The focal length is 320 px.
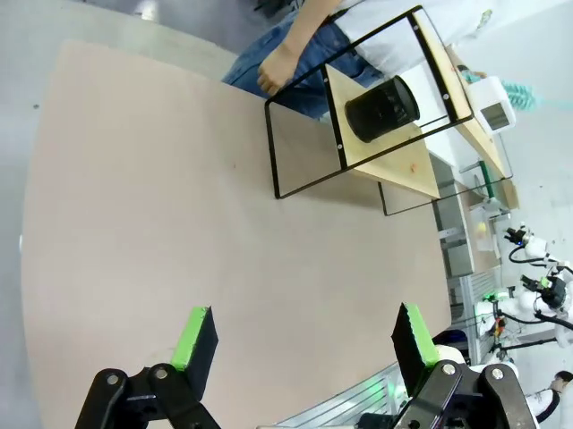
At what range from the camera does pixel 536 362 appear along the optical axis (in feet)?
8.67

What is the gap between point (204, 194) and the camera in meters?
0.48

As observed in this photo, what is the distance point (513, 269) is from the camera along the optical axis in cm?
276.0

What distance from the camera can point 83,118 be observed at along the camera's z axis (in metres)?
0.37

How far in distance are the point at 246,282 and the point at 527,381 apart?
4053 mm

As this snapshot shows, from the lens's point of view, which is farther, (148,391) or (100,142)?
(100,142)

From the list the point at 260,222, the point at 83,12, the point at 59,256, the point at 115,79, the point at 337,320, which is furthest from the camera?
the point at 83,12

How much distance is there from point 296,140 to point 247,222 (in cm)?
24.0

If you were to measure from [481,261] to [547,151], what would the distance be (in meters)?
1.93

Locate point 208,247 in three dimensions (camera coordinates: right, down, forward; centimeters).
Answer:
(-11.4, 4.1, 46.3)

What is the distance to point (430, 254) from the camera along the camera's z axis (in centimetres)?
101.8

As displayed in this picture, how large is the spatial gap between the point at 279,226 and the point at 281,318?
0.16 meters

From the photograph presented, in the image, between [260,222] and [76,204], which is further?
[260,222]

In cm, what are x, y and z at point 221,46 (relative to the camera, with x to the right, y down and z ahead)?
(-37.4, -99.3, 166.2)

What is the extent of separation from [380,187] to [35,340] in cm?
84.4

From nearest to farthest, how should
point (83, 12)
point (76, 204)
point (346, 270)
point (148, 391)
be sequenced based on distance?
point (148, 391)
point (76, 204)
point (346, 270)
point (83, 12)

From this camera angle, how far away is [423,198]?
109.3 cm

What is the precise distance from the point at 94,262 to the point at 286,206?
1.152ft

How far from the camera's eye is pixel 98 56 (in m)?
0.40

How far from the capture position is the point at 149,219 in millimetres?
410

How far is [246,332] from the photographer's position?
46.9 cm

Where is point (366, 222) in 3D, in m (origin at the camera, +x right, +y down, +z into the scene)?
(0.196, 0.007, 0.780)

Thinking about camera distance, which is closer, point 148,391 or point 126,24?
point 148,391
